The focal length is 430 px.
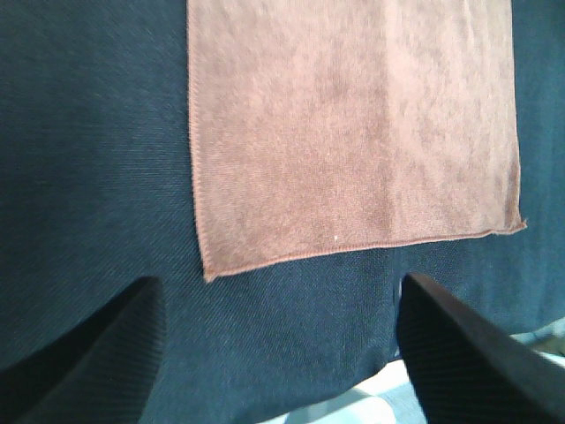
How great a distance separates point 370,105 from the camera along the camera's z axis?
301 millimetres

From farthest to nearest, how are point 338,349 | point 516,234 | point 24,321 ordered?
point 516,234, point 338,349, point 24,321

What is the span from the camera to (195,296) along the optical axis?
22.5 cm

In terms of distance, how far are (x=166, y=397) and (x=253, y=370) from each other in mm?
51

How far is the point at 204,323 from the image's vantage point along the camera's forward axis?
0.227 m

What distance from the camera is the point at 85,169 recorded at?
0.195 meters

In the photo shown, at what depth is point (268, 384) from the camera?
0.822 ft

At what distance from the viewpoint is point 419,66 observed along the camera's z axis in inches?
13.12

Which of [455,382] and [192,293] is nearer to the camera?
[455,382]

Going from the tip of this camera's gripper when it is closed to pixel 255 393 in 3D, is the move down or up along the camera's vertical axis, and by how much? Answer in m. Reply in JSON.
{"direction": "down", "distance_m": 0.081}

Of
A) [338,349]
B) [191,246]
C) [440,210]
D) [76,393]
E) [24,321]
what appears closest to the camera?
[76,393]

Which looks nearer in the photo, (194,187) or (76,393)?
(76,393)

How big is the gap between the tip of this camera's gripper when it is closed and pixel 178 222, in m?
0.113

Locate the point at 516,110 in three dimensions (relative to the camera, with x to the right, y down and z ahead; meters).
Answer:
(0.224, -0.078, 0.418)

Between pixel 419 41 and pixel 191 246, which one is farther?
pixel 419 41

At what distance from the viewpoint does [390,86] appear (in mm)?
313

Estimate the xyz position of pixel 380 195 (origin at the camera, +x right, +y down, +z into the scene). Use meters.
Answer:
(0.069, 0.002, 0.305)

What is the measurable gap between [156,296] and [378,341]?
228 millimetres

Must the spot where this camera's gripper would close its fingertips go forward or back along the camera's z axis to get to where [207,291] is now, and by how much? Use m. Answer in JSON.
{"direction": "forward", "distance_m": 0.108}

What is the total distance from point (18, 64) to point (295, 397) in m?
0.226

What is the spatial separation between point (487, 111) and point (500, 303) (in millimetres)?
175

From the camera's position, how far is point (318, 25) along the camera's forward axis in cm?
27.5

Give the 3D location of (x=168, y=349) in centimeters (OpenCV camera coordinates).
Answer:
(-5.6, 7.7, 21.6)

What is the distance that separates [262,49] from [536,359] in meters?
0.213

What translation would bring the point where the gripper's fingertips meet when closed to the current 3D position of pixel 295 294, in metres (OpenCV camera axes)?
(0.009, 0.029, 0.141)

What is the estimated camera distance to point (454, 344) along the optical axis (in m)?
0.089
